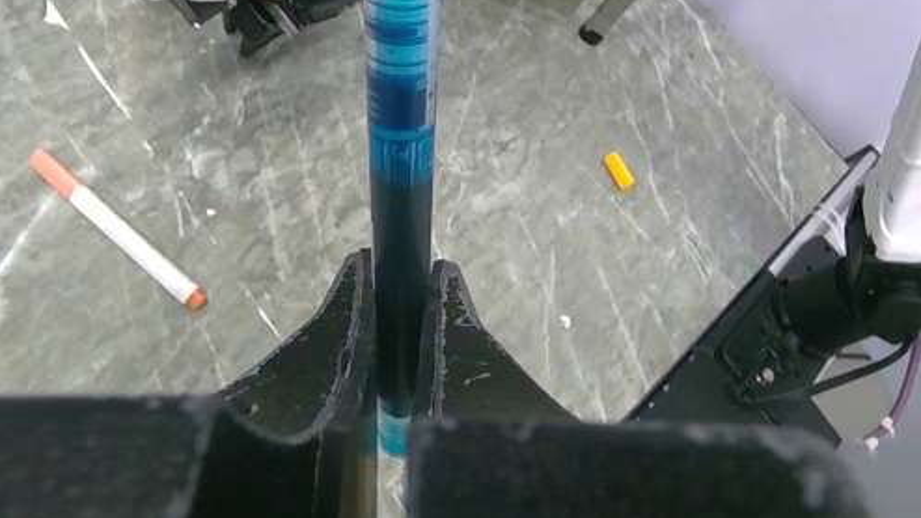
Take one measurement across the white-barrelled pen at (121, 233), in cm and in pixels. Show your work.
Real span: about 12.7 cm
Edge pixels: (33, 155), (204, 307)
Span in pixels = sqrt((204 - 33)^2 + (307 - 155)^2) = 229 px
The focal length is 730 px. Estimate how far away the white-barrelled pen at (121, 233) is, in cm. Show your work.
Distance from the camera = focal length * real span / span in pixels = 730 * 12.7 / 229 = 40.5 cm
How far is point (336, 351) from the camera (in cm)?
9.4
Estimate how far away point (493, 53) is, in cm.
60.4
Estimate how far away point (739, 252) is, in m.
0.612
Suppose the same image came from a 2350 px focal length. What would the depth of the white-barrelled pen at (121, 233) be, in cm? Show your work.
Distance from the camera = focal length * real span / span in pixels = 2350 * 12.7 / 229 = 130.3 cm
